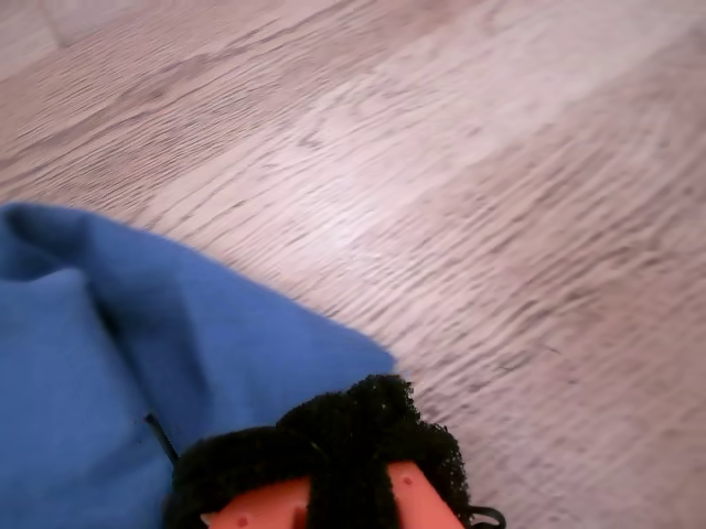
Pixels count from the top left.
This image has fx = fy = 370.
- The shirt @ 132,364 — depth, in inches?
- 4.7 inches
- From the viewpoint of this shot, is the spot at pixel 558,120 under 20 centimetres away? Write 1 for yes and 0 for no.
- 1
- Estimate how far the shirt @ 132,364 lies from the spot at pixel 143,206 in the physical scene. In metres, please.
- 0.078 metres
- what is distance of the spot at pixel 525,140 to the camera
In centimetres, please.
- 15.1 centimetres
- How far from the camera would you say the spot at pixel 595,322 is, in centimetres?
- 12.1 centimetres
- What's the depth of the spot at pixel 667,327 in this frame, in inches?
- 4.6 inches
